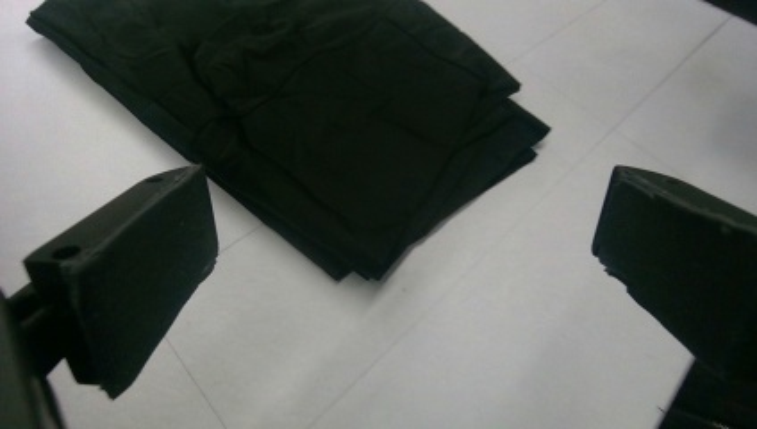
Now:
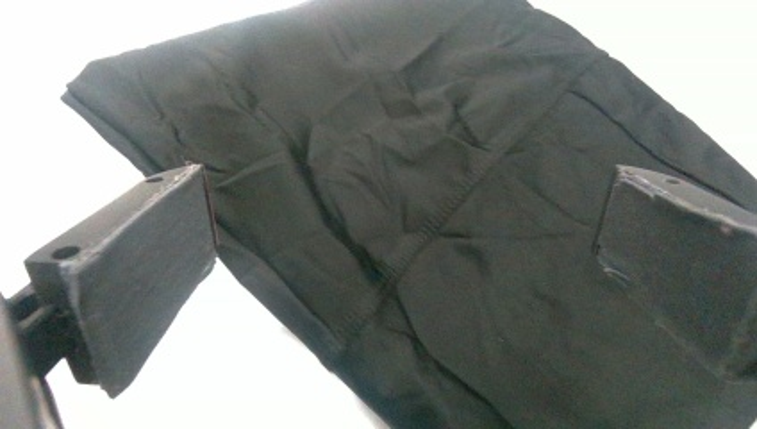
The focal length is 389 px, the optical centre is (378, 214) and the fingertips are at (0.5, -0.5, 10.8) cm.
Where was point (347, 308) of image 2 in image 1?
[206, 126]
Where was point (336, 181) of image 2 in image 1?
[211, 67]
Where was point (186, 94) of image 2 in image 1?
[112, 17]
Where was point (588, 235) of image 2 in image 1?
[375, 96]
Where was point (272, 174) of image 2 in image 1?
[165, 57]
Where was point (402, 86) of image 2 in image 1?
[263, 15]
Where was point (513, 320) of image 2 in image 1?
[314, 137]
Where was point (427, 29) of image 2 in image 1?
out of view
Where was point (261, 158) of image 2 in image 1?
[159, 49]
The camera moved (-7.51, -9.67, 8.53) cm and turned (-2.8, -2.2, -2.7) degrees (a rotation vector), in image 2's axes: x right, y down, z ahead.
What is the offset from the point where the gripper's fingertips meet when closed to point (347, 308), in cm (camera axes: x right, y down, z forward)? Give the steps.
Match in image 1: (206, 126)
Lens distortion: small
Corrected for the turn = (206, 126) rotated by (2.8, 2.2, 2.7) degrees = (226, 100)
Shift in y = 100 - 308 = -208 px
Pixels from centre = 100 - 214 = -114 px
Depth = (focal length · move down - pixels from centre · move ahead) / shift = (389 · (-9.67) - (-114) · 8.53) / (-208) = (-3761.63 - (-972.42)) / (-208) = -2789.21 / (-208) = 13.4 cm
Right of the camera = (x - centre x) · depth / focal length = (347 - 378) · 13.4 / 389 = -1.1 cm
Down from the camera = (y - centre y) · depth / focal length = (308 - 214) · 13.4 / 389 = 3.2 cm
Offset = (right, down, depth) - fingertips = (-1.1, 3.2, 13.4) - (0.5, -0.5, 10.8) = (-1.6, 3.7, 2.6) cm
Would closing now pinch that exact spot? no
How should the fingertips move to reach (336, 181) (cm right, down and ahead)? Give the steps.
Match in image 1: (211, 67)
Lens distortion: small
Corrected for the turn = (211, 67) rotated by (2.8, 2.2, 2.7) degrees = (233, 40)
Shift in y = 40 - 181 = -141 px
Pixels from centre = 40 - 214 = -174 px
Depth = (focal length · move down - pixels from centre · move ahead) / shift = (389 · (-9.67) - (-174) · 8.53) / (-141) = (-3761.63 - (-1484.22)) / (-141) = -2277.41 / (-141) = 16.2 cm
Right of the camera = (x - centre x) · depth / focal length = (336 - 378) · 16.2 / 389 = -1.7 cm
Down from the camera = (y - centre y) · depth / focal length = (181 - 214) · 16.2 / 389 = -1.4 cm
Offset = (right, down, depth) - fingertips = (-1.7, -1.4, 16.2) - (0.5, -0.5, 10.8) = (-2.2, -0.9, 5.4) cm
Would closing now pinch that exact spot? no
